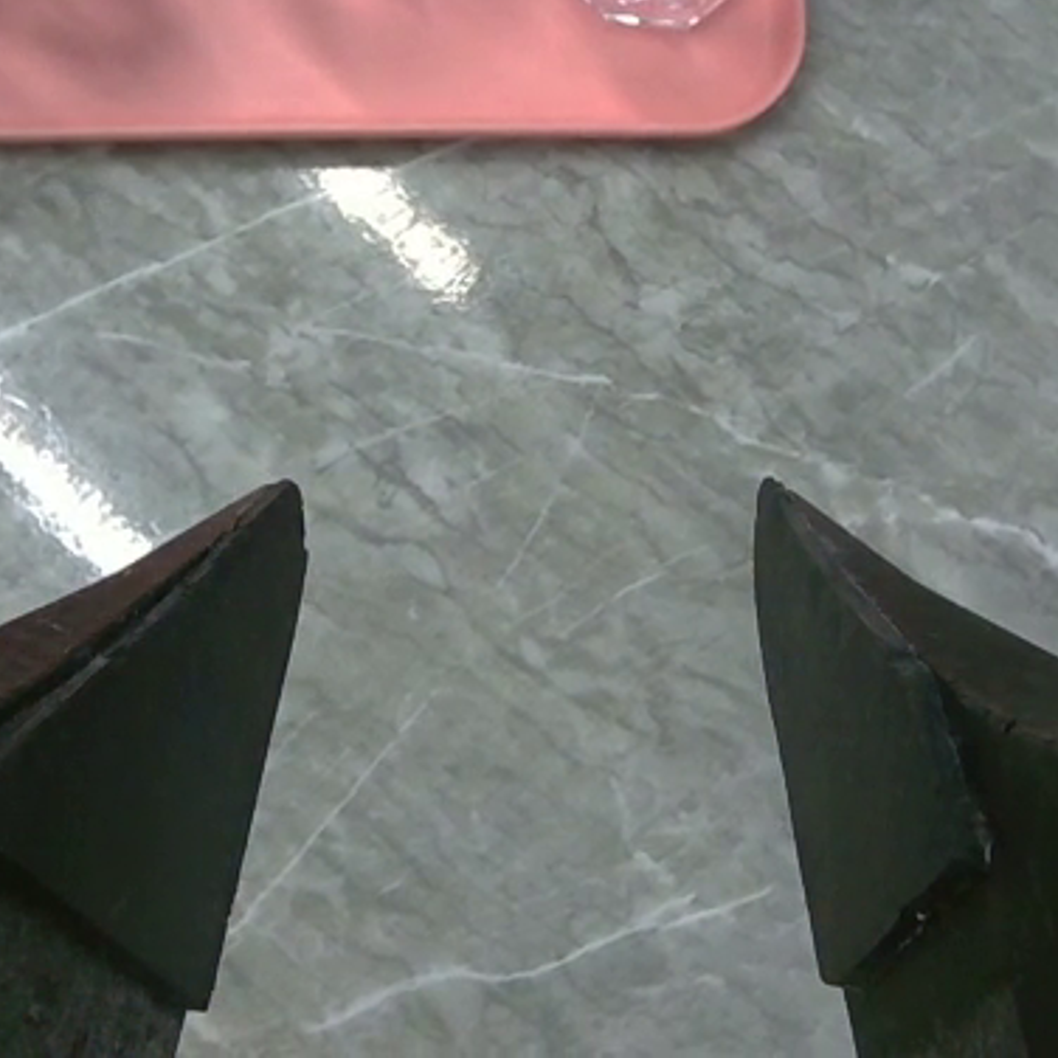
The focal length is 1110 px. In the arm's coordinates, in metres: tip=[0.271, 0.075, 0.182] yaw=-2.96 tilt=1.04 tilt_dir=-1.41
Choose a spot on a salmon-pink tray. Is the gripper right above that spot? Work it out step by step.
Salmon-pink tray: at (130, 9)
Going straight down, the gripper lands at: (535, 537)
Error right in the image ≈ -0.125 m
Error up in the image ≈ 0.160 m
Image right, in the arm's axes = (cos(yaw), sin(yaw)) = (cos(-2.96), sin(-2.96)) = (-0.984, -0.181)
Image up, in the arm's axes = (-sin(yaw), cos(yaw)) = (0.181, -0.984)
Move = error right × image right + error up × image up = -0.125 × (-0.984, -0.181) + 0.160 × (0.181, -0.984) = (0.152, -0.135) m
Goal = tip + move = (0.271, 0.075) + (0.152, -0.135) = (0.423, -0.060) m
Distance to move = √(0.152² + (-0.135)²) = 0.203 m
Lined up (within 0.02 m)? 0.203 ≥ 0.02, so no
